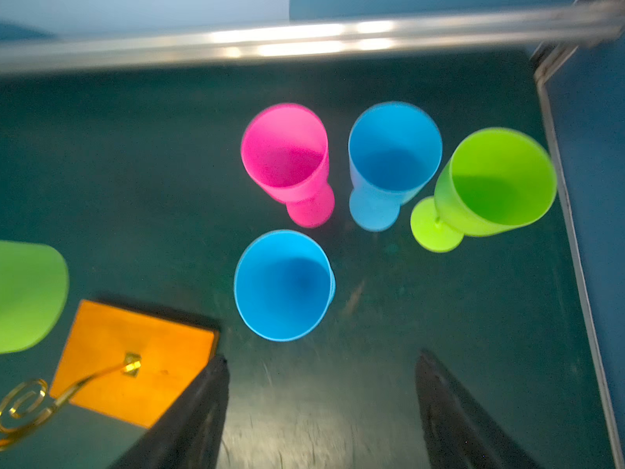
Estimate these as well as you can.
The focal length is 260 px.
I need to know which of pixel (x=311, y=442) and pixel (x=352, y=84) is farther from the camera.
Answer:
pixel (x=352, y=84)
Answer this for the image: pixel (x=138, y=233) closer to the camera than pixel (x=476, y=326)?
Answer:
no
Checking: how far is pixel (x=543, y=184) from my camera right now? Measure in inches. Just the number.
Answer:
8.6
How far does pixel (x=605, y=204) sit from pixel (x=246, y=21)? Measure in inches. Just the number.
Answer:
23.3
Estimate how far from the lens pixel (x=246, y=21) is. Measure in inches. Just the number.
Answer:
15.9
